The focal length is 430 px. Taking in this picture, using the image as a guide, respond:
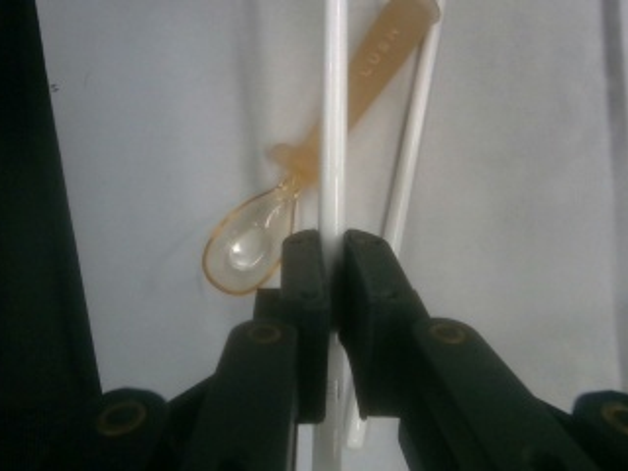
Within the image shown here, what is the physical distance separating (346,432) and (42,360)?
0.131 meters

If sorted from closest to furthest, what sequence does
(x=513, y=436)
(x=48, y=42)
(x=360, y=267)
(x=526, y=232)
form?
1. (x=513, y=436)
2. (x=360, y=267)
3. (x=48, y=42)
4. (x=526, y=232)

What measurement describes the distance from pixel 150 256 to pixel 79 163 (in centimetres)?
4.4

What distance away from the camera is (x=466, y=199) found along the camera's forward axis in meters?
0.176

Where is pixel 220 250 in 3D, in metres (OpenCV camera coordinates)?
(-0.037, 0.006, 0.167)

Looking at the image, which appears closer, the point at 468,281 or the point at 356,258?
the point at 356,258

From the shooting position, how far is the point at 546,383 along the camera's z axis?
7.29 inches

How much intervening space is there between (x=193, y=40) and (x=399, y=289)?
13.4cm

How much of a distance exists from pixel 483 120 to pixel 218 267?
12.2 cm

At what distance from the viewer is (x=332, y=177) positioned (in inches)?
4.68

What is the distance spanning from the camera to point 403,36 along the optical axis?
153mm

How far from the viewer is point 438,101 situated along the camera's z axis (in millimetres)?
173

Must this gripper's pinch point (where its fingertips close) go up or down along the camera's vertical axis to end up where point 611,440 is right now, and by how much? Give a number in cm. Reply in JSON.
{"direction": "down", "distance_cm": 1.7}

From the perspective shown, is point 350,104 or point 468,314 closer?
point 350,104

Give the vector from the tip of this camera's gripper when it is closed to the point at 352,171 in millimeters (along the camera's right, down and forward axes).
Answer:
(12, -32, 58)

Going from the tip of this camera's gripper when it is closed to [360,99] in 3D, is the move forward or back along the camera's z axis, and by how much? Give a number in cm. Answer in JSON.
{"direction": "forward", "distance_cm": 4.3}

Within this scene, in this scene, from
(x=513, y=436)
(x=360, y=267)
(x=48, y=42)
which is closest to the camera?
(x=513, y=436)

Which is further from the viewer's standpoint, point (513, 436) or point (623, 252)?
point (623, 252)

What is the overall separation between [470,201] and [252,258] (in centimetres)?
9.1

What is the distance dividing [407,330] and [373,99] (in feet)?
0.358

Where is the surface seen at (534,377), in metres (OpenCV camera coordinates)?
(0.094, 0.060, 0.185)

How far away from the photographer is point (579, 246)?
0.600 feet

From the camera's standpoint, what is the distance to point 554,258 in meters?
0.182

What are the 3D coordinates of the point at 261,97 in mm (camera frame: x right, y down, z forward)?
(-20, -54, 165)

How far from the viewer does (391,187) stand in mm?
173

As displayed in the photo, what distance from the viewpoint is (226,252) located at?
16.7 centimetres

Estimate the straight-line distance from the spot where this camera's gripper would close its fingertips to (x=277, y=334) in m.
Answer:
0.048
